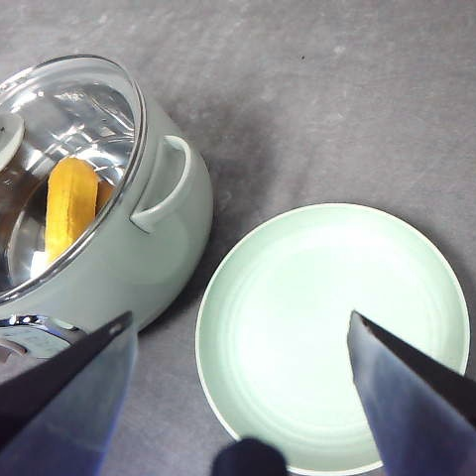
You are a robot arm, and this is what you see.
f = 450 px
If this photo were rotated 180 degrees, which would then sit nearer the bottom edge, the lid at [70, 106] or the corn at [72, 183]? the lid
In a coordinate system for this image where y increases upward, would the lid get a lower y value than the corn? no
